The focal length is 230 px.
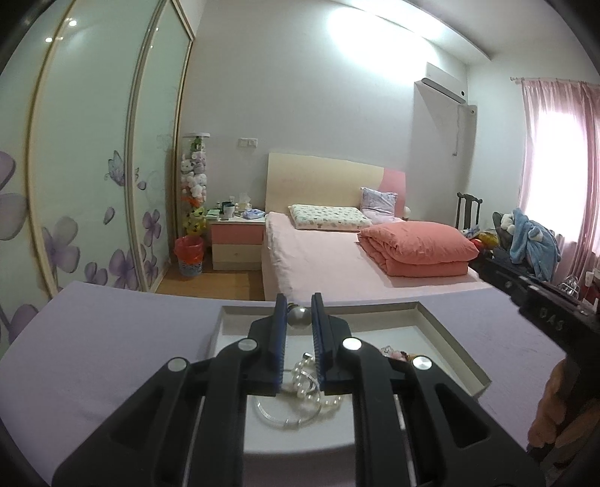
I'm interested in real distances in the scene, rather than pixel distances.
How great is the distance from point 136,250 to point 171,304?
3.998 ft

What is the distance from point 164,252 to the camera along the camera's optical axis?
177.1 centimetres

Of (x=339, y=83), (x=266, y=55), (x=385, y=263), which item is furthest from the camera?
(x=339, y=83)

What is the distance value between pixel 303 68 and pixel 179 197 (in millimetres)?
1724

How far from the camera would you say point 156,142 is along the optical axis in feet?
4.474

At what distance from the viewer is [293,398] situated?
20.9 cm

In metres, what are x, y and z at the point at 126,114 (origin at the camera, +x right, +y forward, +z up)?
(-0.998, 0.883, 0.750)

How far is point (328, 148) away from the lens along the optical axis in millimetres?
2090

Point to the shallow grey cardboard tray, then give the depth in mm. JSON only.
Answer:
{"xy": [456, 347], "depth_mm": 249}

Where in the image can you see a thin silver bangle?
(281,422)

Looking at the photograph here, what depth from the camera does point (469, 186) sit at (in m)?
2.443

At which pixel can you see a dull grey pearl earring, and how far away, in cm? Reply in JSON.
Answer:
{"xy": [299, 315], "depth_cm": 12.3}

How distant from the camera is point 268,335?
0.086m

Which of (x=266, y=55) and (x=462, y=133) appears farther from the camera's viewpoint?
(x=462, y=133)

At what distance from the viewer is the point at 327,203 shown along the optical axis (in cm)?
220.0

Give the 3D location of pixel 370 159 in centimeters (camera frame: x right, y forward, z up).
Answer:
(74.3, 220.0, 88.3)

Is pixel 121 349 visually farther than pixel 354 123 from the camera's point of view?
No

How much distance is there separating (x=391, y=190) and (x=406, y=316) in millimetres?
2198

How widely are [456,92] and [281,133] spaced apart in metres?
2.365

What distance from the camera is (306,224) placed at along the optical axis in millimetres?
1781
